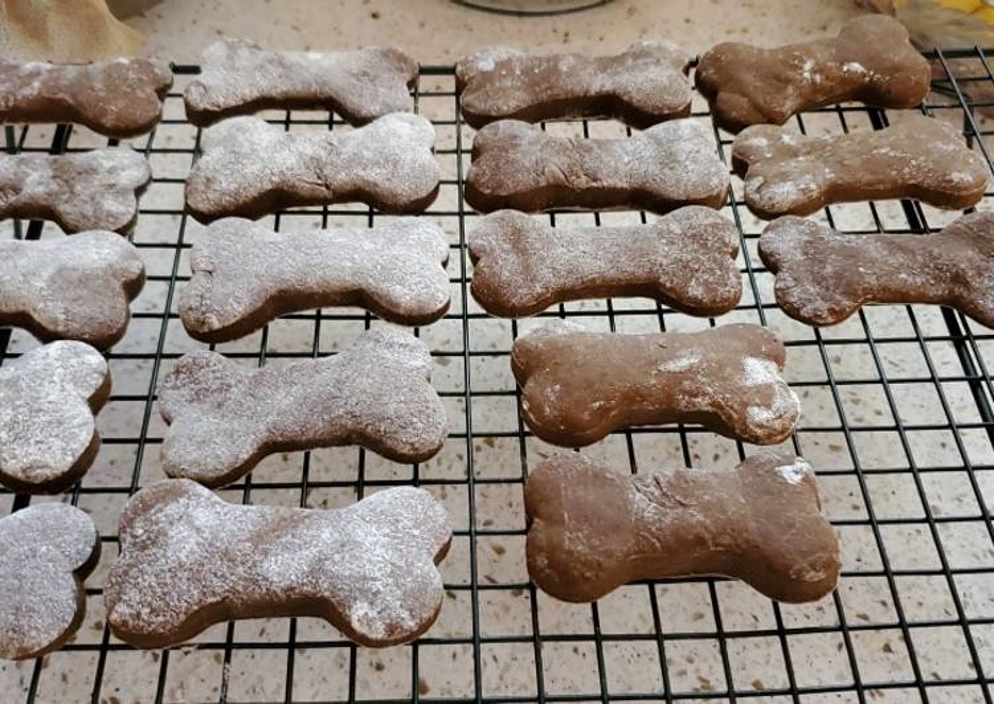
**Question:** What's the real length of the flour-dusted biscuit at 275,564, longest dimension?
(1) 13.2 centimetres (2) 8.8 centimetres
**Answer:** 2

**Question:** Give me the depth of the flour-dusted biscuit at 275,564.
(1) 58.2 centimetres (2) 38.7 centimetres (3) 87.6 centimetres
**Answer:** 2

